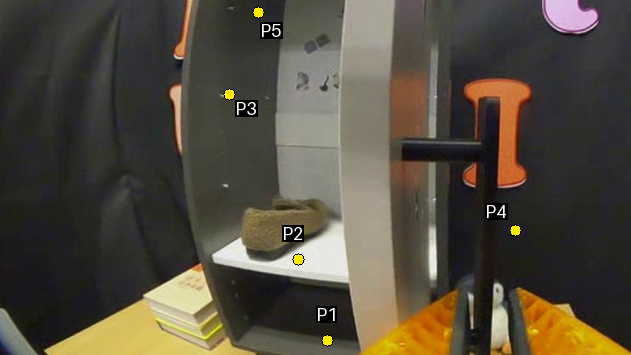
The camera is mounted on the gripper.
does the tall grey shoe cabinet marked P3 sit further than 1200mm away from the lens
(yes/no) no
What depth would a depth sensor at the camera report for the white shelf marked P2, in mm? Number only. 563
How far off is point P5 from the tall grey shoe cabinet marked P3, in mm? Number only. 177
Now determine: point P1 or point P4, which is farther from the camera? point P4
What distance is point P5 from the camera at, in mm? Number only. 635
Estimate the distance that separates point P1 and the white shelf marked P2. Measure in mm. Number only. 189
